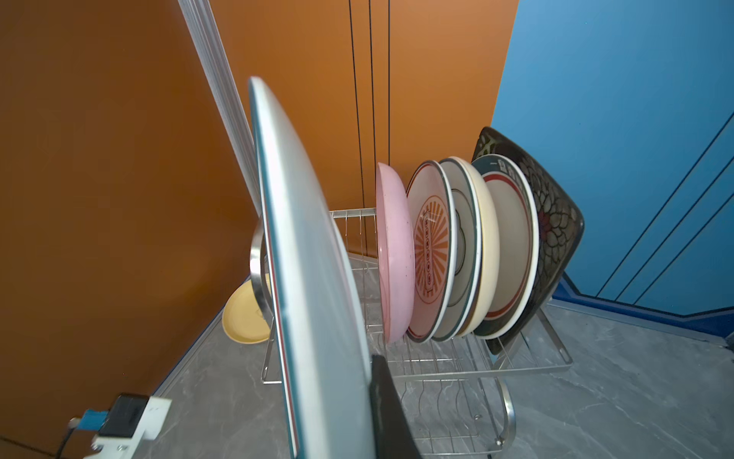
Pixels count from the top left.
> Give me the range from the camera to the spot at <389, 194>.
9.4 in.
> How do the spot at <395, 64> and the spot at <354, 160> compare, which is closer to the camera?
The spot at <395, 64>.
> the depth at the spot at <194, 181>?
24.5 in.
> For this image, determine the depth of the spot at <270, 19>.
20.8 in.
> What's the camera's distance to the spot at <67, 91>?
15.7 in.
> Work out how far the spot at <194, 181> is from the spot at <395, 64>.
20.5 in.
